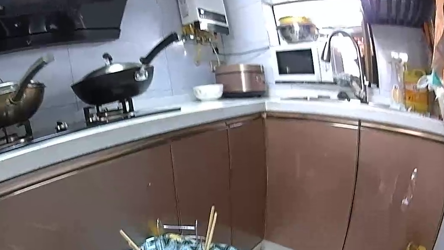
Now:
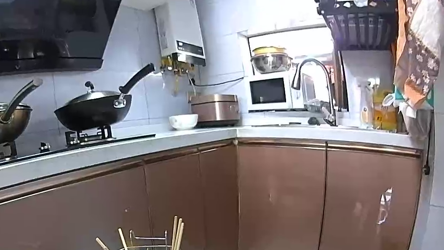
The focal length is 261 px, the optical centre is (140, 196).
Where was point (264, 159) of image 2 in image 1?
[294, 135]
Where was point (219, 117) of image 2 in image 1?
[245, 88]
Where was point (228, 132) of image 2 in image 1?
[256, 106]
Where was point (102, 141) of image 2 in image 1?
[123, 117]
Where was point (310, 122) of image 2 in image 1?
[340, 97]
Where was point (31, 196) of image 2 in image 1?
[48, 182]
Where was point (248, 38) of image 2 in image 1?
[273, 6]
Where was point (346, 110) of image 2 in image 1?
[376, 86]
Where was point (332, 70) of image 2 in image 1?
[361, 43]
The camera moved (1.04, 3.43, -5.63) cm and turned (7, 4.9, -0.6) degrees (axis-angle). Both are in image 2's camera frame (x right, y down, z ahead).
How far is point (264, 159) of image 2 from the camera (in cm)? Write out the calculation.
Same point in image 1: (294, 135)
Lens distortion: too large to triangulate
Depth ≈ 108.7 cm
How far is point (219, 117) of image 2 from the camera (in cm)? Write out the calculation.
Same point in image 1: (245, 88)
Lens distortion: too large to triangulate
Depth ≈ 150.1 cm
